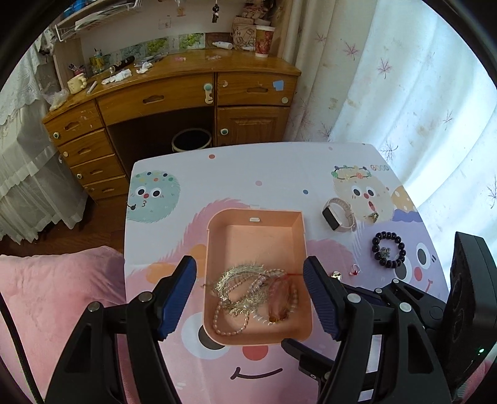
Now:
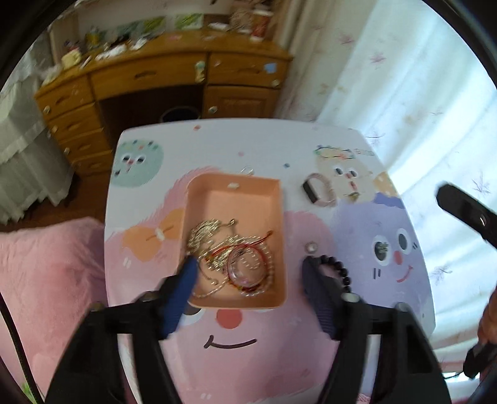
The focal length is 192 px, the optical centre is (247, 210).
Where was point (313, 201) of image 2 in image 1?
[334, 228]
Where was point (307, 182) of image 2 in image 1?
[327, 208]
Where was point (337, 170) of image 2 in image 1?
[355, 191]
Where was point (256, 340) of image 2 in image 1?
[282, 369]
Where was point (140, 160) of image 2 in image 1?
[156, 193]
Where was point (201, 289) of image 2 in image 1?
[226, 327]
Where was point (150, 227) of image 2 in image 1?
[172, 263]
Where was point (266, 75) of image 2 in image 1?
[274, 93]
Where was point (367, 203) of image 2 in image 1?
[386, 222]
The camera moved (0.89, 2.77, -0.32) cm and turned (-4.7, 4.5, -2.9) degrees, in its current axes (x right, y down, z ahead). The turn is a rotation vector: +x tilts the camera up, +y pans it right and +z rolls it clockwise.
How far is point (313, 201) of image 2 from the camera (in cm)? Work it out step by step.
Match in image 1: (334, 228)
Lens distortion: too large to triangulate
Estimated depth ≈ 32.3 cm
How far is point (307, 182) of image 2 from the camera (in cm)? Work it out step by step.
Match in image 1: (327, 208)
Lens distortion: too large to triangulate
Estimated depth ≈ 32.2 cm
